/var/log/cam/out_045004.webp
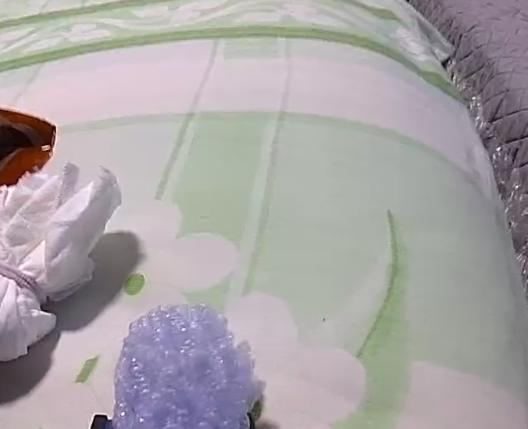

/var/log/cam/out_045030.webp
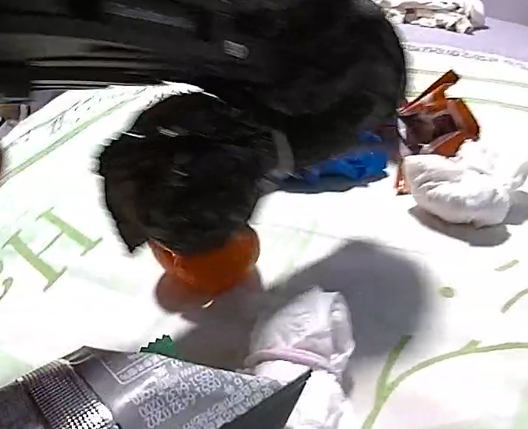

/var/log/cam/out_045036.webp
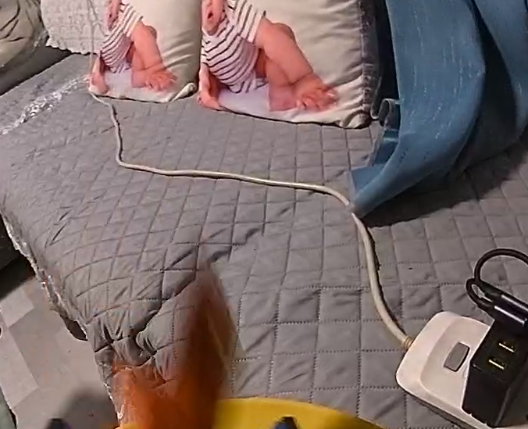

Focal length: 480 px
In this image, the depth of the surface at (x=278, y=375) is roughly 0.372 m.
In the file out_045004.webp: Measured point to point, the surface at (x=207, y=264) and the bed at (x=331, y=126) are 0.099 m apart.
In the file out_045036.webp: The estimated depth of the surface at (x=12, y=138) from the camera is 1.109 m.
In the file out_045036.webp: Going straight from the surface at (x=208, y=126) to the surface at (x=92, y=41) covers 1.101 m.
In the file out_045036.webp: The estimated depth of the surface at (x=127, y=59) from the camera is 1.041 m.
